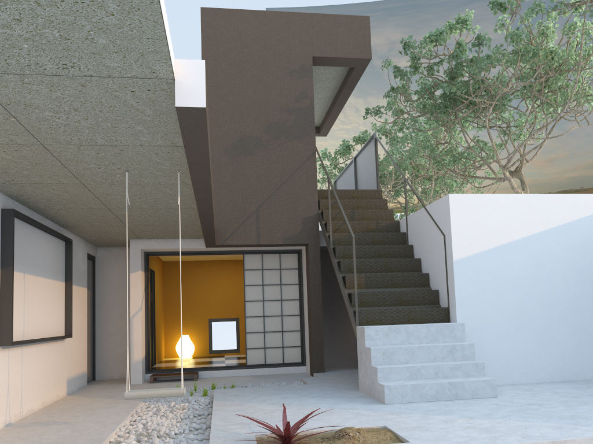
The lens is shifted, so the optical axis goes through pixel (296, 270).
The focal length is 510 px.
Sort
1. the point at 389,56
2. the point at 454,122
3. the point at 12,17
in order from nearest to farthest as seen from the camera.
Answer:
the point at 12,17, the point at 454,122, the point at 389,56

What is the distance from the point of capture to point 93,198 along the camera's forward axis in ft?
16.8

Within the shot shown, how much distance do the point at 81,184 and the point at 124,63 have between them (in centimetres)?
239

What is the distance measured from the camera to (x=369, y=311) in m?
5.93

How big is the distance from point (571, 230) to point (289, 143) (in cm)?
417

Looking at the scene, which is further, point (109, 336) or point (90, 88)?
point (109, 336)

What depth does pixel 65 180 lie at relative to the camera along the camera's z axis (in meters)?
4.44

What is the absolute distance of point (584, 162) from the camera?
18166 millimetres

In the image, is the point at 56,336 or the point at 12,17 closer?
the point at 12,17

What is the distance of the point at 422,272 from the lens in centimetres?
684

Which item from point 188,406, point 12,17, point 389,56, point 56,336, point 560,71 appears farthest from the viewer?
point 389,56

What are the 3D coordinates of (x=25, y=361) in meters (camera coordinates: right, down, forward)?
(-2.81, 0.95, 5.29)

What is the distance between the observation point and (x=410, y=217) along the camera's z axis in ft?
23.8

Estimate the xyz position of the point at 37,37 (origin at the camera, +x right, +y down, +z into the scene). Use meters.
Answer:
(-1.12, -1.01, 2.22)

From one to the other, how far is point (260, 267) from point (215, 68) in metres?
3.23

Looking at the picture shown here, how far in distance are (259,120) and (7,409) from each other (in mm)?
5275

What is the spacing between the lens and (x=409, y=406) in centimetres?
475

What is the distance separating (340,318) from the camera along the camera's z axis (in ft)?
27.2

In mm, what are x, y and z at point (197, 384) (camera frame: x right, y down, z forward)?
(-1413, 1641, 7315)

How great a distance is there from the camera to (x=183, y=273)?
11.0m

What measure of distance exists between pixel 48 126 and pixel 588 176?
755 inches

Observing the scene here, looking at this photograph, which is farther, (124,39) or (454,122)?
(454,122)

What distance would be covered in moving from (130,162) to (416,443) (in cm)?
297
